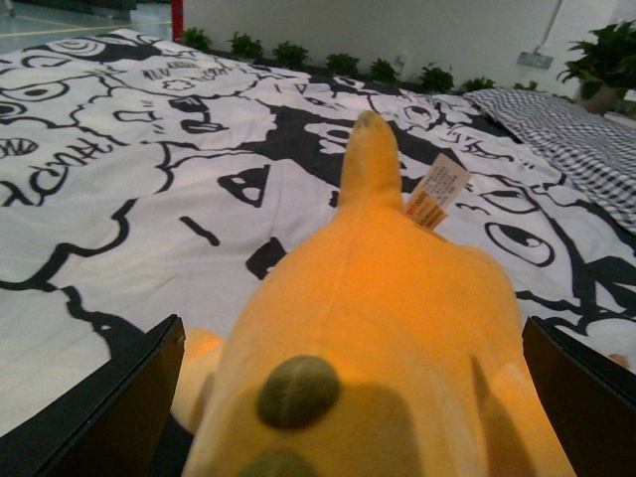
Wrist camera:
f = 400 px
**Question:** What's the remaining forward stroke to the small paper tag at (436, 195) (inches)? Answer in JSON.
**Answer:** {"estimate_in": 4.7}

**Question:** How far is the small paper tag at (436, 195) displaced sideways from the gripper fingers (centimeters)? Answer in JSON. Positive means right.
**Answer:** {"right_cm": 5.5}

